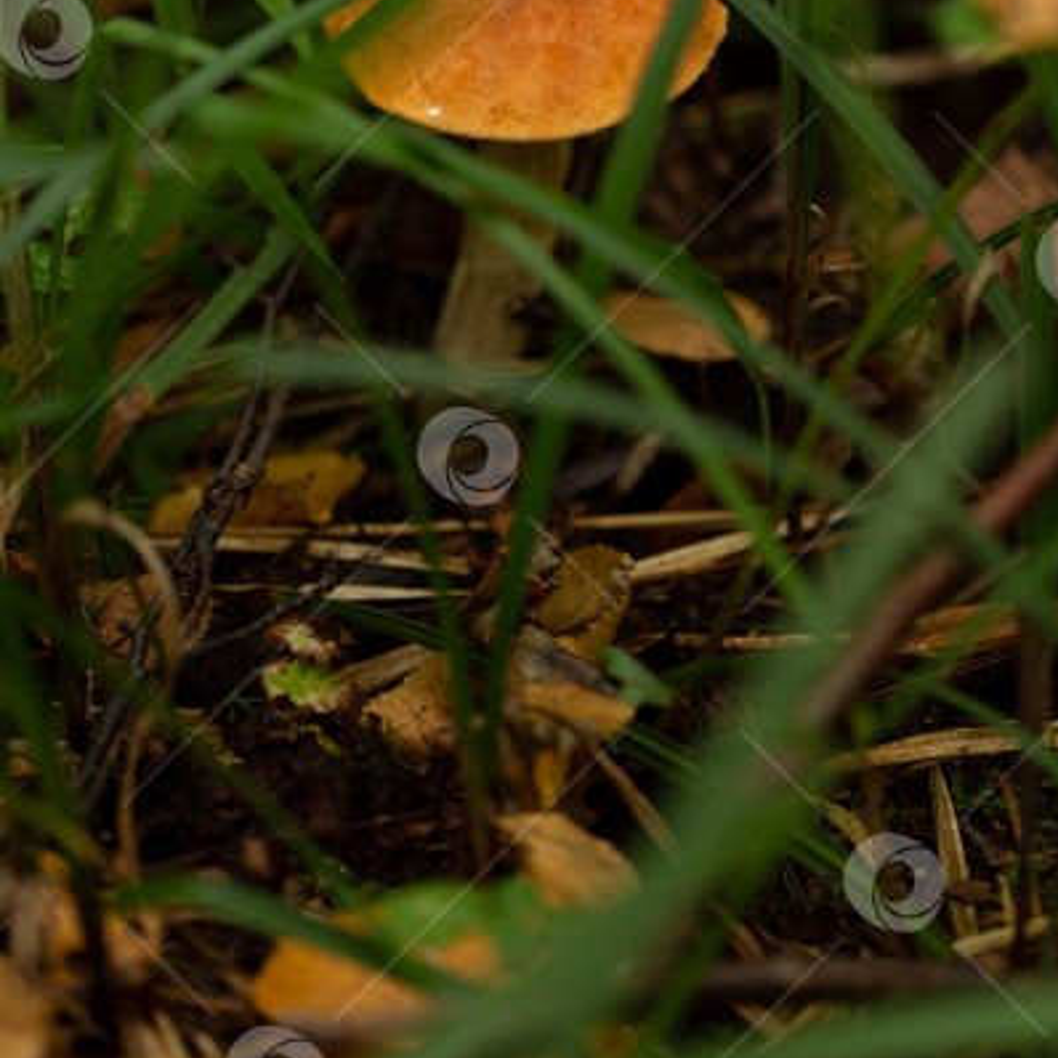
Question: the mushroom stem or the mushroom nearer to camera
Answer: the mushroom

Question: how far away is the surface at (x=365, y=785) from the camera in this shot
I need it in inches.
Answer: 12.0 inches

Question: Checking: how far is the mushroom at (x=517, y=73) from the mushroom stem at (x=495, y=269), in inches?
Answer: 2.6 inches

